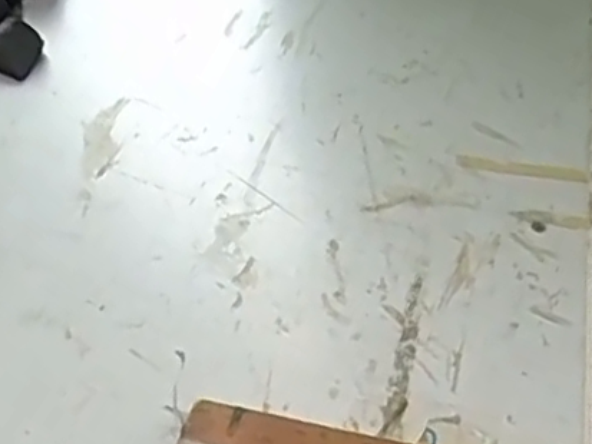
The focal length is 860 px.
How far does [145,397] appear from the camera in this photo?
0.426m

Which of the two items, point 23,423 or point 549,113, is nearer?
point 23,423

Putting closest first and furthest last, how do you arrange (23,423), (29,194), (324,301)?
(23,423), (324,301), (29,194)

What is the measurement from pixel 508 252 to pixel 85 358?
231 millimetres

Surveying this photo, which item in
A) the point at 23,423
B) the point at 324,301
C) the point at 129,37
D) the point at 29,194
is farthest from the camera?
the point at 129,37

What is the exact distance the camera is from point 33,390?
429 mm

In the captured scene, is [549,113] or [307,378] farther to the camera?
[549,113]

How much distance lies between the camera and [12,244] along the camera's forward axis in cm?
49.5

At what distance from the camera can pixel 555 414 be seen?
411mm

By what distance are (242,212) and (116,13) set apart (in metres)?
0.247

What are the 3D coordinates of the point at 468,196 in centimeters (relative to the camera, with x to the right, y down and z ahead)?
(10.0, -1.5, 50.3)

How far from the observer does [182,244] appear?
486 millimetres

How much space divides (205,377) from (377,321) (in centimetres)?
9.2

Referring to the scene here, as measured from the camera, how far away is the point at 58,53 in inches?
24.56

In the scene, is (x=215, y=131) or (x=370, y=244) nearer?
(x=370, y=244)

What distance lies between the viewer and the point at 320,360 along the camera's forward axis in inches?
17.02

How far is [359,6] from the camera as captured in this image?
65.0cm

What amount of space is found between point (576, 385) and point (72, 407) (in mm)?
244

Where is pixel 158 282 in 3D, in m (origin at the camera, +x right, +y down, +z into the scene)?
(-0.074, 0.033, 0.469)

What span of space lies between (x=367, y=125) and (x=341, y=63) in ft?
0.204

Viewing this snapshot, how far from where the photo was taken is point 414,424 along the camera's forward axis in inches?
16.00

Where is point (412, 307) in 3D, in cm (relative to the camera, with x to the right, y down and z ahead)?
(6.0, 4.4, 45.2)

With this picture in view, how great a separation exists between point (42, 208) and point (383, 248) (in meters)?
0.203
